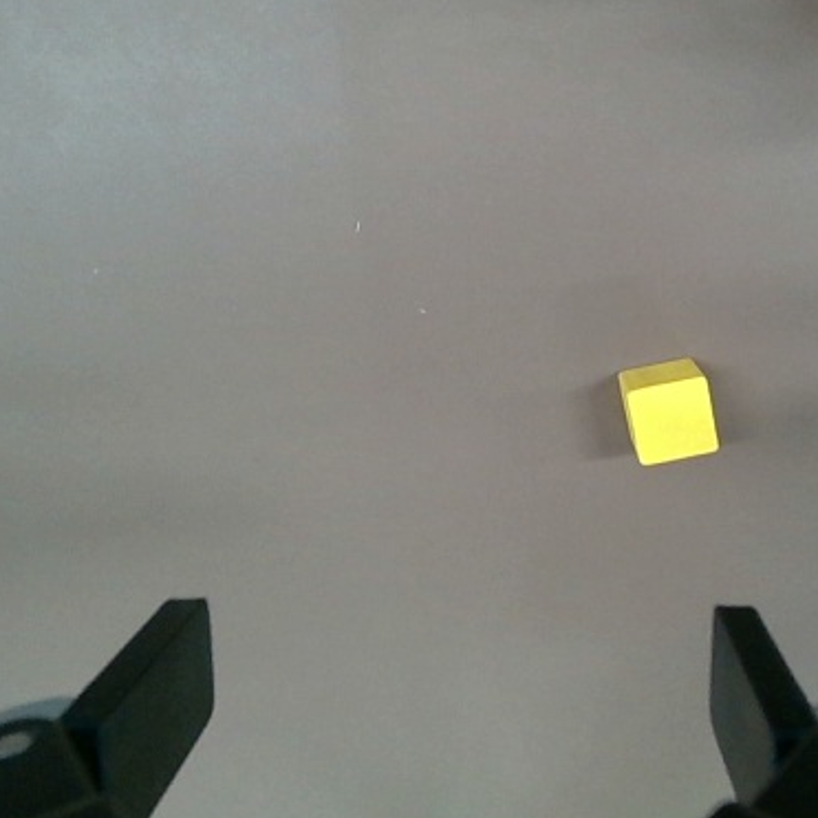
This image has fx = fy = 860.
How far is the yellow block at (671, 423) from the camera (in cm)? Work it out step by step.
Physical size: about 6.1 cm
Edges: (659, 365), (679, 460)
Size in the image = sqrt((679 - 659)^2 + (460 - 365)^2) = 97 px
Distance from the camera = focal length * physical size / size in the image = 860 * 6.1 / 97 = 54.1 cm
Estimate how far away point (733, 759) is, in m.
0.130
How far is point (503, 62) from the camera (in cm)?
52.4
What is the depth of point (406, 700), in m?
0.616
